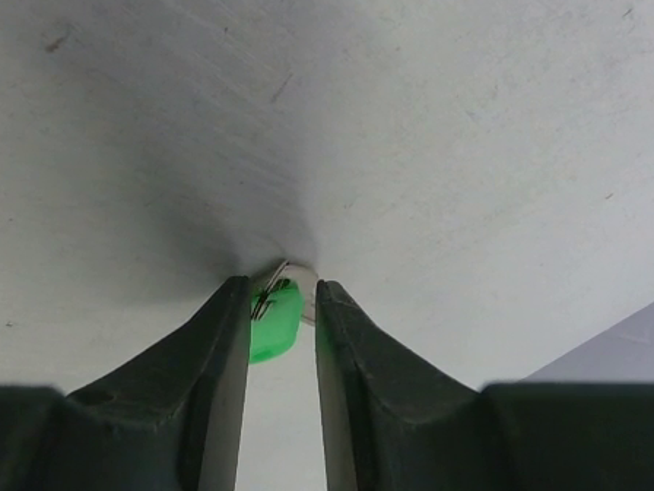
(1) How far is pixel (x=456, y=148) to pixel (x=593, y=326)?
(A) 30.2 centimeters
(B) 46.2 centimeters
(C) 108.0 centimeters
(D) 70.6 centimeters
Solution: A
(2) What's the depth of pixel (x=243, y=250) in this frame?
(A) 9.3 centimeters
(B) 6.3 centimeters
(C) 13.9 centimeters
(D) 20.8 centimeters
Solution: C
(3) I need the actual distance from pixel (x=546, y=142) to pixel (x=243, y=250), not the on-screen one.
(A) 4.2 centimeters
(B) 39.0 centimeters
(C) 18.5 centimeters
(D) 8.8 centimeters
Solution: D
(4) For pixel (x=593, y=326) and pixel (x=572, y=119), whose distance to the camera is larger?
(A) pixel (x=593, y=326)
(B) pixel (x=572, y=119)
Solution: A
